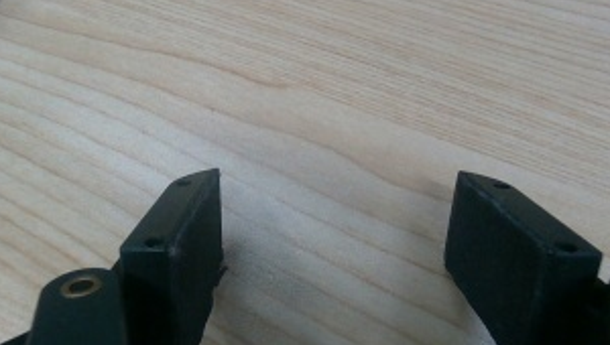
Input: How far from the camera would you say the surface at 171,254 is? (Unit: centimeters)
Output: 6.2 centimetres
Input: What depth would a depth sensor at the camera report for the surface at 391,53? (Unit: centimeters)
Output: 14.5 centimetres
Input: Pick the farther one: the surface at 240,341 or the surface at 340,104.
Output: The surface at 340,104
